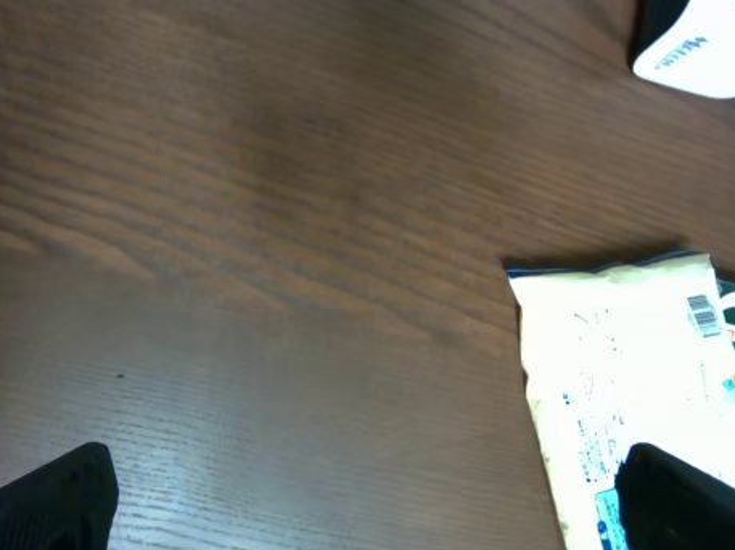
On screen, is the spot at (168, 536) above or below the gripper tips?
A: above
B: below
B
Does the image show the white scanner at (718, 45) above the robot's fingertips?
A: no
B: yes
B
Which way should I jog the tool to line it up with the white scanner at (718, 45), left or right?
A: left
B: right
B
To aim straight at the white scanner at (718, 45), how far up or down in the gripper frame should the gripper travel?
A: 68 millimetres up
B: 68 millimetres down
A
